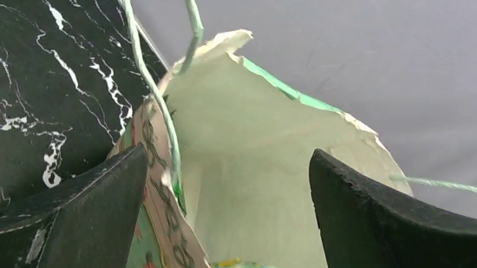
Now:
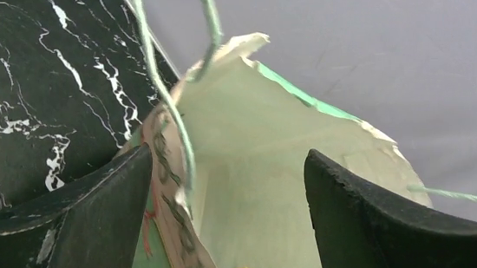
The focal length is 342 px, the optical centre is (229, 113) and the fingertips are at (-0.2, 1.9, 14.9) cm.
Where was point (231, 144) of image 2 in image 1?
[223, 139]
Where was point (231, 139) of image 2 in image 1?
[222, 134]
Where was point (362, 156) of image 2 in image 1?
[346, 148]
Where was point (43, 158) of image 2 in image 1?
[41, 154]
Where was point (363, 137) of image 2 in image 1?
[347, 129]
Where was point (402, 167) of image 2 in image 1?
[384, 158]
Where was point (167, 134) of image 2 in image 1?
[154, 122]
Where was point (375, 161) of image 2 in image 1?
[359, 152]
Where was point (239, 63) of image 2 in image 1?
[226, 59]
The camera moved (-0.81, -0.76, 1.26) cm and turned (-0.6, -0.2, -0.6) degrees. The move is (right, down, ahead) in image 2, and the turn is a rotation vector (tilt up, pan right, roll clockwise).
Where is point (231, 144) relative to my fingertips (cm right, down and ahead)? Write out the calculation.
In image 1: (223, 139)
Lens distortion: small
With the camera's turn undone = (223, 139) rotated by (0.6, 0.2, 0.6) degrees = (224, 135)
Shift in y = 135 - 144 = -9 px, too small to triangulate
Estimated depth: about 35.5 cm
Right of the camera = (x - centre x) * depth / focal length = (231 - 229) * 35.5 / 342 = 0.2 cm
Down from the camera = (y - centre y) * depth / focal length = (144 - 113) * 35.5 / 342 = 3.2 cm
Offset = (right, down, depth) - fingertips = (0.2, 3.2, 35.5) - (-0.2, 1.9, 14.9) = (0.4, 1.3, 20.6) cm
If I closed now, would that point be between the fingertips? no
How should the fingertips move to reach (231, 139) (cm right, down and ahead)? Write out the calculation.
In image 1: (222, 134)
Lens distortion: small
With the camera's turn undone = (222, 134) rotated by (0.6, 0.2, 0.6) degrees = (223, 130)
Shift in y = 130 - 139 = -9 px, too small to triangulate
Estimated depth: about 34.7 cm
Right of the camera = (x - centre x) * depth / focal length = (231 - 229) * 34.7 / 342 = 0.2 cm
Down from the camera = (y - centre y) * depth / focal length = (139 - 113) * 34.7 / 342 = 2.6 cm
Offset = (right, down, depth) - fingertips = (0.2, 2.6, 34.7) - (-0.2, 1.9, 14.9) = (0.4, 0.7, 19.8) cm
If I closed now, would that point be between the fingertips? no
